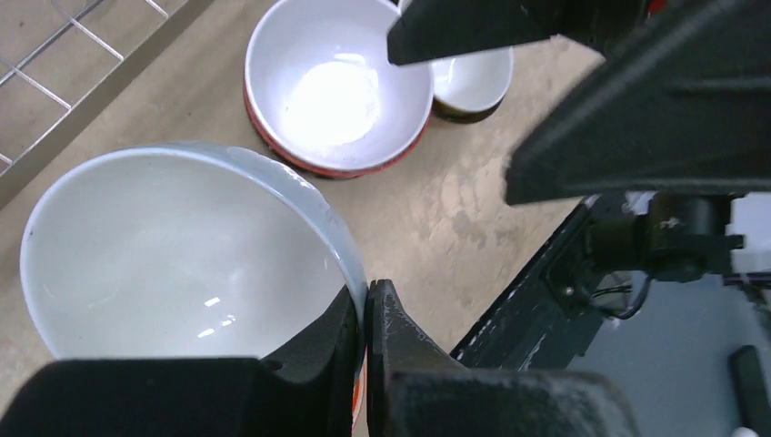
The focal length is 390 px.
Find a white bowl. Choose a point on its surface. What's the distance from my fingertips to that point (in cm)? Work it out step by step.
Where the fingertips would meet: at (370, 288), depth ≈ 14.8 cm
White bowl: at (338, 105), depth ≈ 27.1 cm
Ahead = object depth - fingertip depth = 27.1 - 14.8 = 12.3 cm
Right of the fingertips ≈ -2.9 cm
Down from the fingertips ≈ -10.6 cm
Straight-line distance = √(ahead² + right² + down²) = √(12.3² + (-2.9)² + (-10.6)²) = 16.5 cm
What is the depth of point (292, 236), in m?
0.159
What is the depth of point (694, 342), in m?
0.576
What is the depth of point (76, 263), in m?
0.138
